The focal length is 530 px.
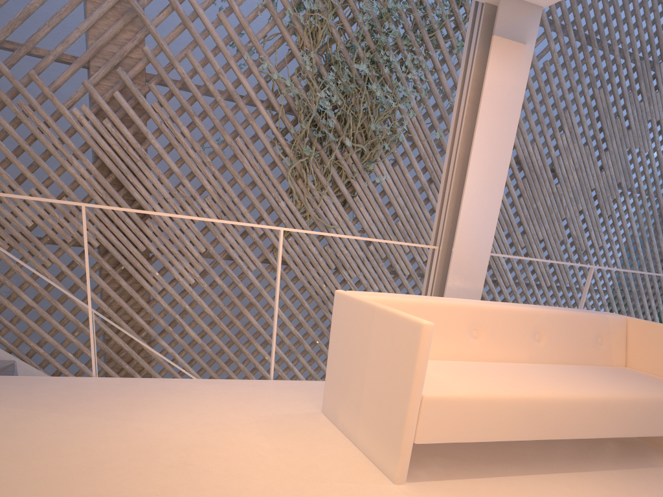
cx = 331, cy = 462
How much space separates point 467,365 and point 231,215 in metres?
2.08

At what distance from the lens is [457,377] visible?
48.4 inches

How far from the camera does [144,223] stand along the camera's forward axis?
273 cm

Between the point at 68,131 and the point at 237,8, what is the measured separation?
1.00 meters

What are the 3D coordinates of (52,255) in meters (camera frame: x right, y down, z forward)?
(-1.37, -1.01, 2.60)

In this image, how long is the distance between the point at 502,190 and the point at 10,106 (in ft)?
7.04

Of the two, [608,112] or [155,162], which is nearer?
[155,162]

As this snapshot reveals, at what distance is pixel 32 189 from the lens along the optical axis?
247 centimetres

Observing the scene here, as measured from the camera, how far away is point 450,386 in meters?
1.16

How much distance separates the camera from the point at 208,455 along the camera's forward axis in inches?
47.0

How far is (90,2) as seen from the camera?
2.37 m

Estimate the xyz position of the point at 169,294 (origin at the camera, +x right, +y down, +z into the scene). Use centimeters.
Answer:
(-131, -136, 431)

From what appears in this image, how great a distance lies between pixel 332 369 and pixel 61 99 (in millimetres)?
3543

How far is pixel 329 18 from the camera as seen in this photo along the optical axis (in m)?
2.73

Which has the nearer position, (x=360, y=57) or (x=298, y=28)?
(x=298, y=28)

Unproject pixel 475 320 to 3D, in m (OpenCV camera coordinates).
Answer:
(0.40, -0.40, 1.48)

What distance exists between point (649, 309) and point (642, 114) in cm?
164

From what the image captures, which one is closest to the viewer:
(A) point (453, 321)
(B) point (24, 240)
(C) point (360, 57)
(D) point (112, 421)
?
(D) point (112, 421)

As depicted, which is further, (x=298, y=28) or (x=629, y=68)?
(x=629, y=68)

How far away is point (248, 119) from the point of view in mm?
2751

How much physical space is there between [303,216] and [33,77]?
1.40m

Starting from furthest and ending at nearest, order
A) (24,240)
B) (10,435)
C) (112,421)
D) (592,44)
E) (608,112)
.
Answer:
(608,112) > (592,44) > (24,240) > (112,421) > (10,435)

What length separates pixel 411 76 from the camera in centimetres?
280
